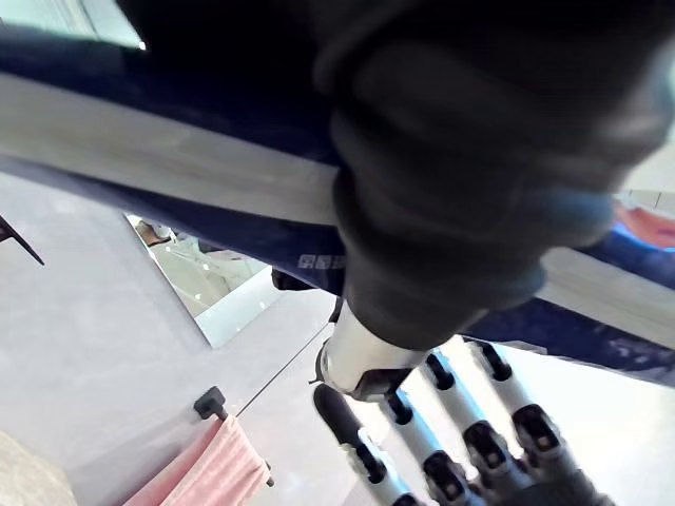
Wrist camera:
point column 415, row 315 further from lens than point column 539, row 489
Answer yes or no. No
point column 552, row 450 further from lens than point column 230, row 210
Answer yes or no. Yes
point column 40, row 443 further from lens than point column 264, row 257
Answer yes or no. Yes
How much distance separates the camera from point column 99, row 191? About 64 millimetres
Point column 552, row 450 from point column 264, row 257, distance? About 127 millimetres
